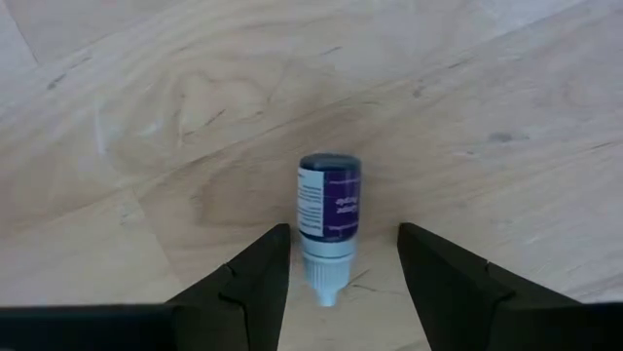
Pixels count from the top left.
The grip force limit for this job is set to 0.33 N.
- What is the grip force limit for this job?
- The grip force limit is 0.33 N.
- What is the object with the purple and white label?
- A small bottle
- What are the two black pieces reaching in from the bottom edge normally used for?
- They are normally used for gripping and holding objects.
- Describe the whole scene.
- A small bottle with a dark purple label and a pale, tapered cap lies on a light wood-grain surface. Two black gripper fingers reach in from the bottom edge, one on each side of it. Nothing else is on the surface apart from some dark marks.
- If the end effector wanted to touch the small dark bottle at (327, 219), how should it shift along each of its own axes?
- 0.2 inches to the left, then 0.4 inches up, then 0.4 inches back.
